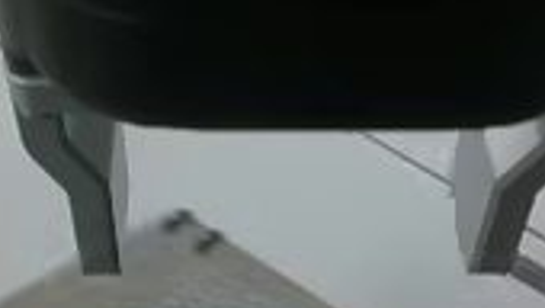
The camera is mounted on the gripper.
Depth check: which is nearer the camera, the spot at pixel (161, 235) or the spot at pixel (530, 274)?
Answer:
the spot at pixel (161, 235)
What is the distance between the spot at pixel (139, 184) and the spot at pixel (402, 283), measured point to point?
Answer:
about 1.2 feet
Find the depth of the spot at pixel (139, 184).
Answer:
about 4.3 feet
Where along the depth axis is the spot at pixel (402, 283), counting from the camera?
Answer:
about 4.0 feet
